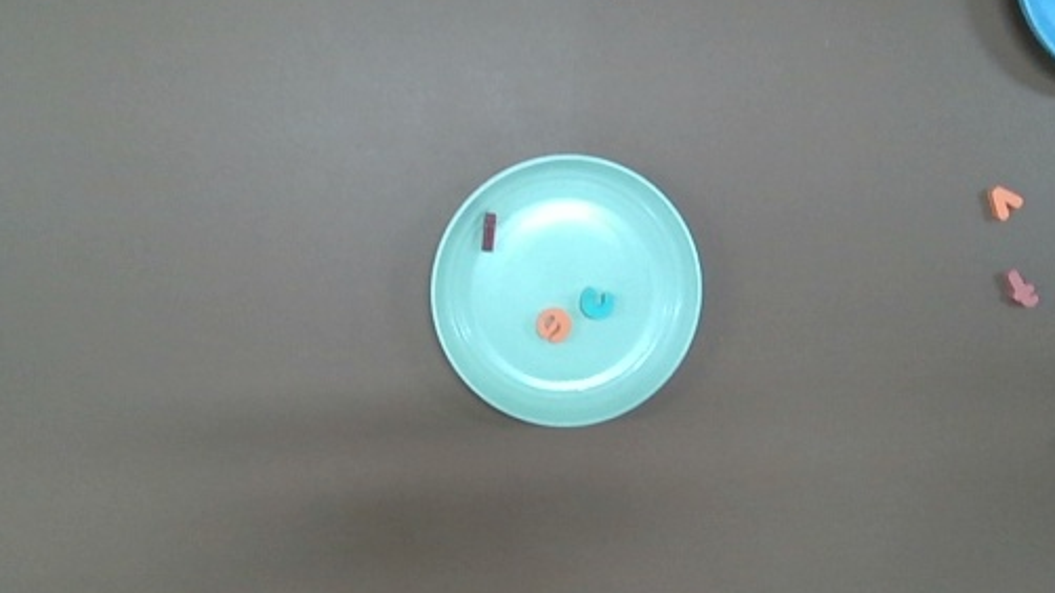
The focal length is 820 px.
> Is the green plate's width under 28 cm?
yes
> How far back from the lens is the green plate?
Estimated at 60.5 cm.
